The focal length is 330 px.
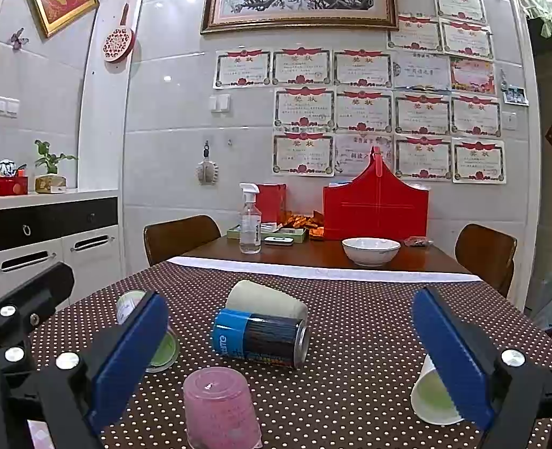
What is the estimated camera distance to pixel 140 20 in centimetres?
152.7

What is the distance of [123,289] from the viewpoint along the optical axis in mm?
630

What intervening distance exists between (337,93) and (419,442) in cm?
140.7

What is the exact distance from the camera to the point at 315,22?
1349mm

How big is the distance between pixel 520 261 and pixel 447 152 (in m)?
0.679

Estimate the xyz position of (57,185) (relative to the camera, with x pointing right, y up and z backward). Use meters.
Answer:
(-0.971, 0.151, -1.227)

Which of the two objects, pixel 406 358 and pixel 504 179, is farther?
pixel 504 179

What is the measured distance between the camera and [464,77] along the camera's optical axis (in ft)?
4.131

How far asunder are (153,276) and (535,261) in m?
2.645

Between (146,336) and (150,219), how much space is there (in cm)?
167.8

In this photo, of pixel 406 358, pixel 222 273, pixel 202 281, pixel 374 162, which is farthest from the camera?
pixel 374 162

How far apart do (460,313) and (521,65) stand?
1461 millimetres

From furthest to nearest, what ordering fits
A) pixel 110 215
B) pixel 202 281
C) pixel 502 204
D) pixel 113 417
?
pixel 110 215, pixel 502 204, pixel 202 281, pixel 113 417

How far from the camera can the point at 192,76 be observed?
151.2 cm

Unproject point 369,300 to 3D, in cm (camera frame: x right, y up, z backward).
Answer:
(18.6, -15.4, -63.1)

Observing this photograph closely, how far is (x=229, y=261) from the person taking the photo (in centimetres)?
89.4

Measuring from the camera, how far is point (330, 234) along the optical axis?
1.305 meters

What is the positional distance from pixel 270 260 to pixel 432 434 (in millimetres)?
733

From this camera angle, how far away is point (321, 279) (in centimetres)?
77.8

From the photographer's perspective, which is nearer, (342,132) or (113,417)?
(113,417)

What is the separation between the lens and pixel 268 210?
4.527 ft

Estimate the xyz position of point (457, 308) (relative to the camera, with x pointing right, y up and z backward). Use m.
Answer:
(0.347, -0.169, -0.556)

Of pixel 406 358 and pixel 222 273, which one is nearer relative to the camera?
pixel 406 358
